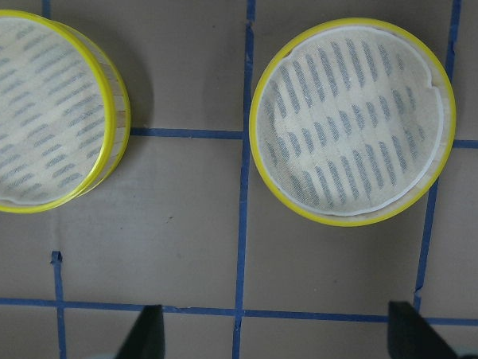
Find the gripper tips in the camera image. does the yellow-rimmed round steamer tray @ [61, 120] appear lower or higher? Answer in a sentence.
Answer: In the camera image, the yellow-rimmed round steamer tray @ [61, 120] appears higher than the gripper tips.
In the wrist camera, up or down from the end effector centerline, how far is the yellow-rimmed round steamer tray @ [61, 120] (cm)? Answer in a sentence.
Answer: From the hand camera's perspective, the yellow-rimmed round steamer tray @ [61, 120] is offset from the gripper centerline by 9.4 cm up.
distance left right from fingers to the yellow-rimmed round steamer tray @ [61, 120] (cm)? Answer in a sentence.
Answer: The TCP must translate sideways to align with the yellow-rimmed round steamer tray @ [61, 120], by 22.9 cm left.
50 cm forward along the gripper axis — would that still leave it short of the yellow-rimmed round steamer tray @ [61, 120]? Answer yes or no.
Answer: No.
